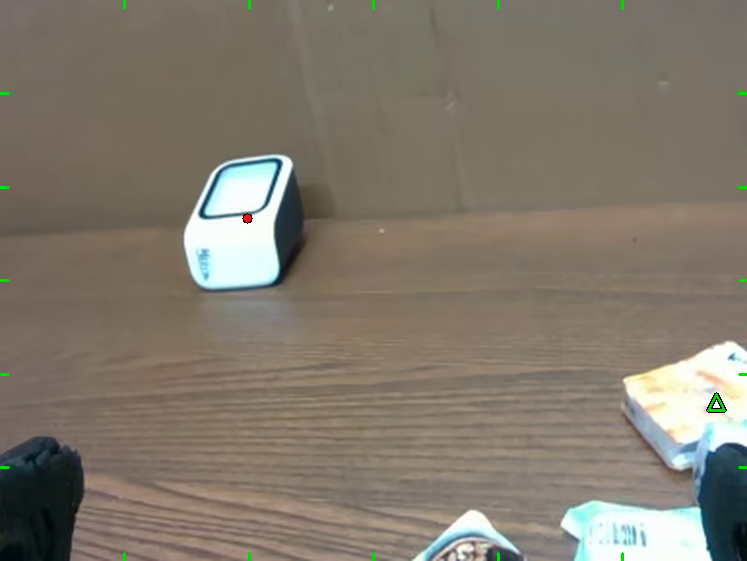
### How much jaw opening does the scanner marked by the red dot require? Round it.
From the image, the width of the scanner marked by the red dot is estimated at 4 inches.

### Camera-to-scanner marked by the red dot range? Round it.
As far as I can tell, the scanner marked by the red dot is 22 inches from the camera.

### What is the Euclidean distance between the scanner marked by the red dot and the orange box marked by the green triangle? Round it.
distance from the scanner marked by the red dot to the orange box marked by the green triangle is roughly 16 inches

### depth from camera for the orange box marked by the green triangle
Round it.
Seen from the camera, the orange box marked by the green triangle lies at a depth of 12 inches.

